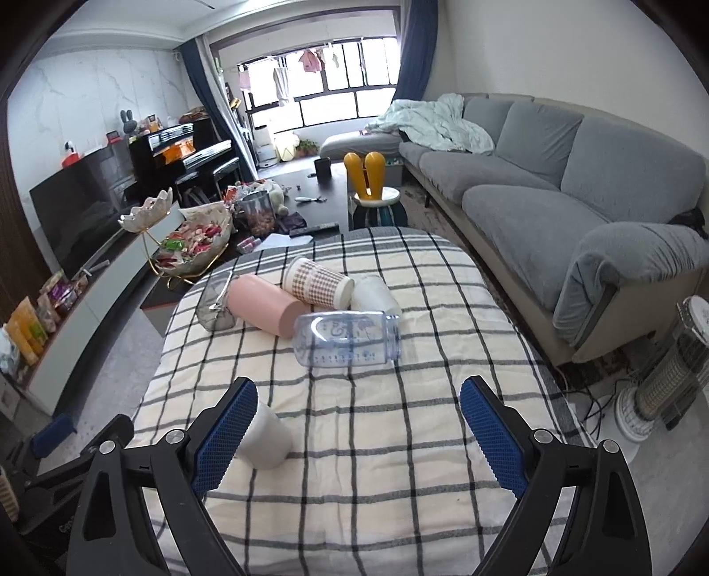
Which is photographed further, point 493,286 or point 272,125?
point 272,125

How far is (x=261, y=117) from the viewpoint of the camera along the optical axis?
12.079ft

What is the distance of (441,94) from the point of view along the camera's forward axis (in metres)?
2.48

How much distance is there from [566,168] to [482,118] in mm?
1095

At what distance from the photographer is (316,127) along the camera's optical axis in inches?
156.56

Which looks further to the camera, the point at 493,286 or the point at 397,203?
the point at 397,203

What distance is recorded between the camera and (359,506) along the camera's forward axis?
0.21 meters

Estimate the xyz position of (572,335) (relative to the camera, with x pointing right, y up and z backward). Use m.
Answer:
(0.516, -0.073, -0.508)

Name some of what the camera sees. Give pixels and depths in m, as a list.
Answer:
- small white cup (375, 295): 0.374 m

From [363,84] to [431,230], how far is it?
3.82m

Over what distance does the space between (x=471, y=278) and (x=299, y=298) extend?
0.29 meters

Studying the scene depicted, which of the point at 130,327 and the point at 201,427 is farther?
the point at 130,327

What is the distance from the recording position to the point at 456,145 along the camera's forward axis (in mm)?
1603

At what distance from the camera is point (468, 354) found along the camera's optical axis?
0.33 metres

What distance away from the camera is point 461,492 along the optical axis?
0.21 meters

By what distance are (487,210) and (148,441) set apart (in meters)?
1.14

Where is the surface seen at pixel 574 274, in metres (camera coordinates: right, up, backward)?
(0.455, 0.063, -0.440)

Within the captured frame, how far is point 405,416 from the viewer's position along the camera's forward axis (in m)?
0.28
